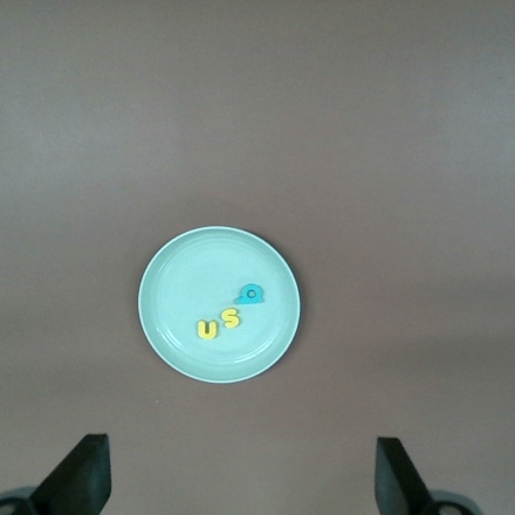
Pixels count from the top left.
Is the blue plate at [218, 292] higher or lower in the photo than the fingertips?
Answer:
Higher
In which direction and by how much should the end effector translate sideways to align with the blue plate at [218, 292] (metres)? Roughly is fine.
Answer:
0.06m left
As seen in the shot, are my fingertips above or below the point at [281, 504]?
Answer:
Above
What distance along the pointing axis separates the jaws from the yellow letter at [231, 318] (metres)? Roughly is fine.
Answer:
0.41m
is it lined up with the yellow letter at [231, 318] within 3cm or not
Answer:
Nope
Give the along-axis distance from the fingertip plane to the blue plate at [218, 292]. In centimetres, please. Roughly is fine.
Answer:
41cm
